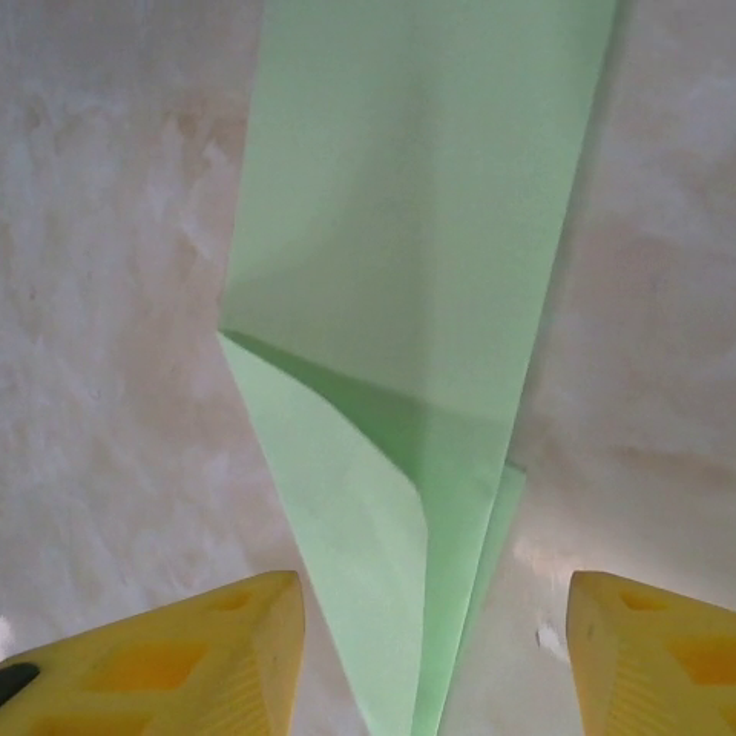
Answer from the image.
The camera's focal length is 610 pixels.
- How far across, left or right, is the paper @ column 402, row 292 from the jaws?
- For the paper @ column 402, row 292: 7 millimetres to the left.
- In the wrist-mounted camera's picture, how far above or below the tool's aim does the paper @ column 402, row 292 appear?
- You need 29 millimetres up.
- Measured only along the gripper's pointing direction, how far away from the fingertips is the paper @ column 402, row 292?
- 65 millimetres.
